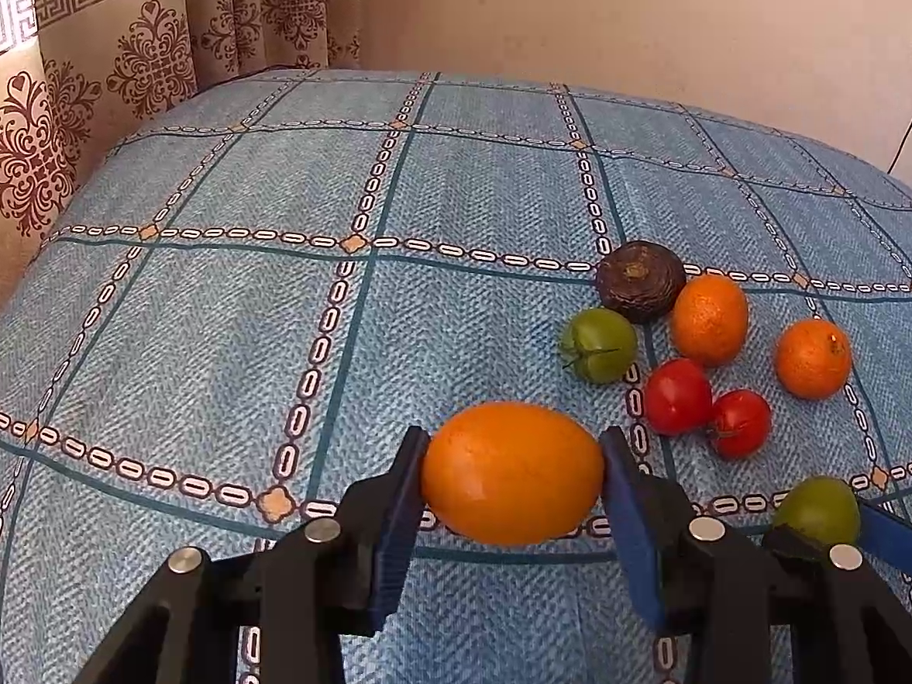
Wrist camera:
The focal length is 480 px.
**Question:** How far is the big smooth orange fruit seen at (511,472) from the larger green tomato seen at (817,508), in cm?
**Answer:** ~11.4 cm

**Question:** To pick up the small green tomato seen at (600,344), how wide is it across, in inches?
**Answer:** Maybe 1.1 in.

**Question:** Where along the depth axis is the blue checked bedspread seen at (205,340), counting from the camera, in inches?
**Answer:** That's 6.7 in.

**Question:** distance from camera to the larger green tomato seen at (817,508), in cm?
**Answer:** Close to 13.0 cm.

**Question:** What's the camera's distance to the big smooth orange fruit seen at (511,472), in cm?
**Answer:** Depth: 10.0 cm.

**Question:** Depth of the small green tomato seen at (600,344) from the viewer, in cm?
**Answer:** Looks like 17.7 cm.

